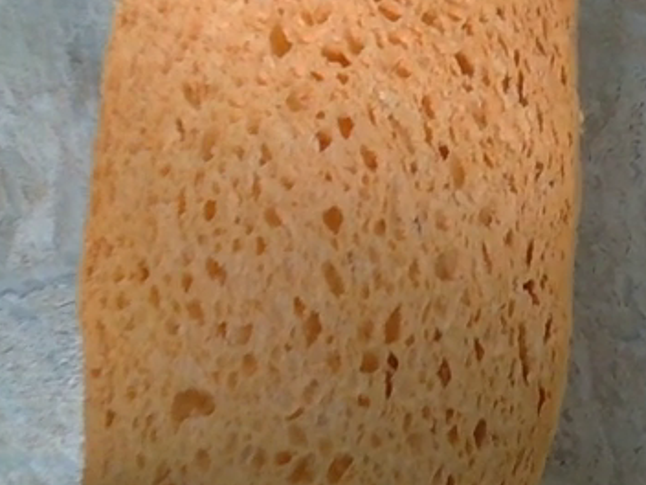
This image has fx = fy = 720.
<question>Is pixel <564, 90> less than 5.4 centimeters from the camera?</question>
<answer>Nope.</answer>
